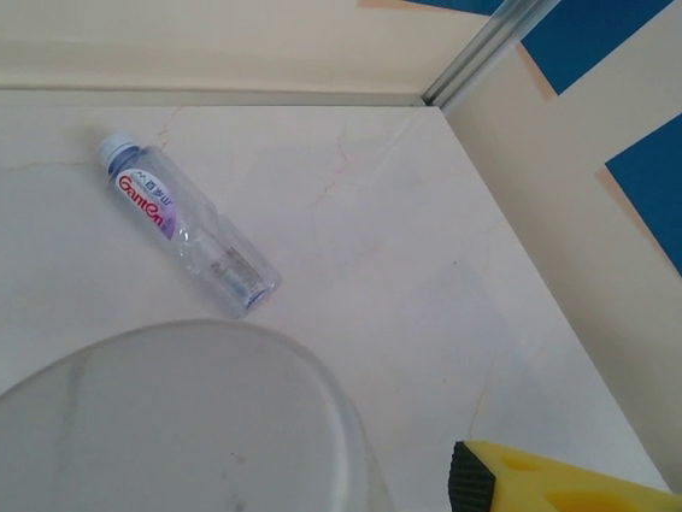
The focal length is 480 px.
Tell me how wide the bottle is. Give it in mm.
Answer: 46 millimetres.
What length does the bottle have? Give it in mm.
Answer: 180 millimetres.
